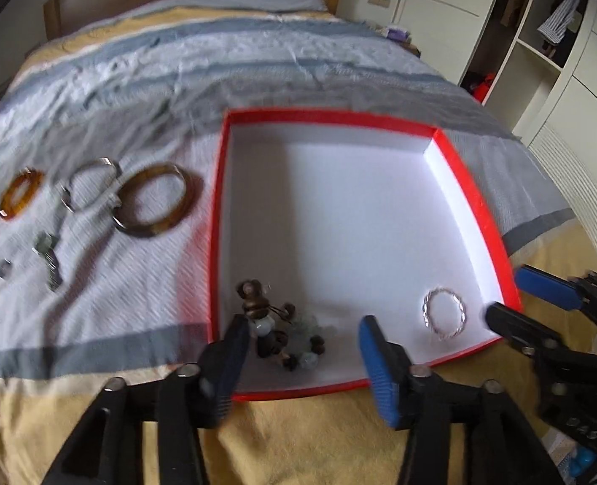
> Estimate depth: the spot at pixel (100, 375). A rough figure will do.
It's about 0.11 m away.
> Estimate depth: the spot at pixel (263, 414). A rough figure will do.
It's about 0.12 m away.
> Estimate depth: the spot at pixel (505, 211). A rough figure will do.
It's about 0.23 m away.
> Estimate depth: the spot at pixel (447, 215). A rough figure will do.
It's about 0.21 m away.
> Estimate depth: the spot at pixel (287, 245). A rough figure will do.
It's about 0.18 m away.
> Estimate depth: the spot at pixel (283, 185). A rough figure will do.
It's about 0.21 m away.
